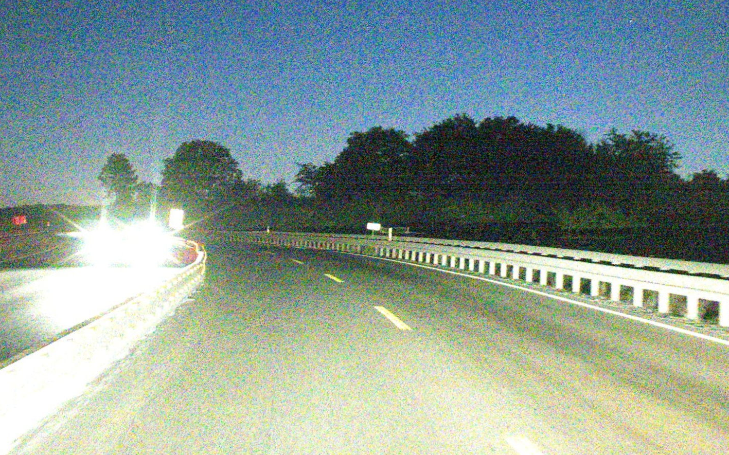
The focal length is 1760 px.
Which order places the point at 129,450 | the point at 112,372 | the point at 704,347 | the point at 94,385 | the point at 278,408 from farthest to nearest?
the point at 704,347, the point at 112,372, the point at 94,385, the point at 278,408, the point at 129,450

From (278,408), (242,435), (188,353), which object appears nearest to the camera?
(242,435)

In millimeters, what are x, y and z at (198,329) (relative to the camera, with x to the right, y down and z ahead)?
(-2149, 1313, 22836)

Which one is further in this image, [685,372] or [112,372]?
[685,372]

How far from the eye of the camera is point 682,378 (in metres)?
16.9

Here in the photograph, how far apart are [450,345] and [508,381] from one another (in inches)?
167

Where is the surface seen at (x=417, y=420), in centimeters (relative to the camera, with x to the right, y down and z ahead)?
(39, 142, 1304)

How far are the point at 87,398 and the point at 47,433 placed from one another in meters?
2.21

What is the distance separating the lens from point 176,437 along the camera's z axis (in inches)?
470

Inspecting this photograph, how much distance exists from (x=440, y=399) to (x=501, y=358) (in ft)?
14.2

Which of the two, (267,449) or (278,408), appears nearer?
(267,449)

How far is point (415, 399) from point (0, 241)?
43526mm

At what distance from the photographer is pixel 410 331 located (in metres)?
23.0

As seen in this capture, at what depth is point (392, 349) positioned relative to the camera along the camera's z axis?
65.6 feet

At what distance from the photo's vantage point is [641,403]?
14487 mm

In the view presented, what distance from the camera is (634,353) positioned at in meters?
19.7

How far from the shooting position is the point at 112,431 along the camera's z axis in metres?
12.2

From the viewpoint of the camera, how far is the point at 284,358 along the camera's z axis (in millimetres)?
18437

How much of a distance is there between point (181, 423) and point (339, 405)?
70.0 inches

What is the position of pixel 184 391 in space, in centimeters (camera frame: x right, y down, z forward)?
(-154, 139, 1507)

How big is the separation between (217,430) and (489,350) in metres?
7.91

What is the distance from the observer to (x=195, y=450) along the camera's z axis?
1133 cm

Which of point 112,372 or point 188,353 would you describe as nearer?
point 112,372
